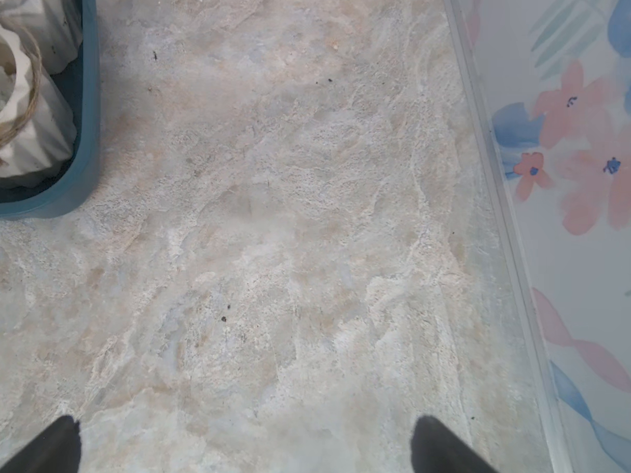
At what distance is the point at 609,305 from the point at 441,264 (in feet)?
0.44

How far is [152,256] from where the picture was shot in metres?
0.28

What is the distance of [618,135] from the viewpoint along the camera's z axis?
0.34 meters

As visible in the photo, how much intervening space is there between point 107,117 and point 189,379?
22.5 centimetres

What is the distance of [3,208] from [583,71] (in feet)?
1.55

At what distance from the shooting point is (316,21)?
1.203 feet

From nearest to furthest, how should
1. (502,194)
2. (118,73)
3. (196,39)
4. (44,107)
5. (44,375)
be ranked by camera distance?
(44,107) → (44,375) → (118,73) → (196,39) → (502,194)

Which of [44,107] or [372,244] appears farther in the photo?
[372,244]

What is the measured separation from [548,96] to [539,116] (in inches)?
0.70

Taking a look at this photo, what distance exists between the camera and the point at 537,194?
39.5 cm

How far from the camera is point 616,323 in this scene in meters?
0.35

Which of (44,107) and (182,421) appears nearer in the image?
(44,107)

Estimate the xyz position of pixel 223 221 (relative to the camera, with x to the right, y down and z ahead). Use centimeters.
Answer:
(-8.4, -1.2, 30.1)

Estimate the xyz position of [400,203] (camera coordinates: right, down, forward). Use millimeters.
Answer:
(77, -29, 355)

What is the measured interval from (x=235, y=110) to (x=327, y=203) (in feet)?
0.39

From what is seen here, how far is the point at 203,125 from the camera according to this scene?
31.0cm

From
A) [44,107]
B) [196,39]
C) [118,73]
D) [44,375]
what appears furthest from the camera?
[196,39]

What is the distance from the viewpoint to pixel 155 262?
27.8cm

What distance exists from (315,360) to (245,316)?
0.07 meters

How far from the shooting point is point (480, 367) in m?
0.35

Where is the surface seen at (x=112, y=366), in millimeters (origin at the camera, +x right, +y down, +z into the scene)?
(-164, 99, 258)

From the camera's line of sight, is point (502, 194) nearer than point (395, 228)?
No

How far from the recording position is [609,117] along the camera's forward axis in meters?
0.34
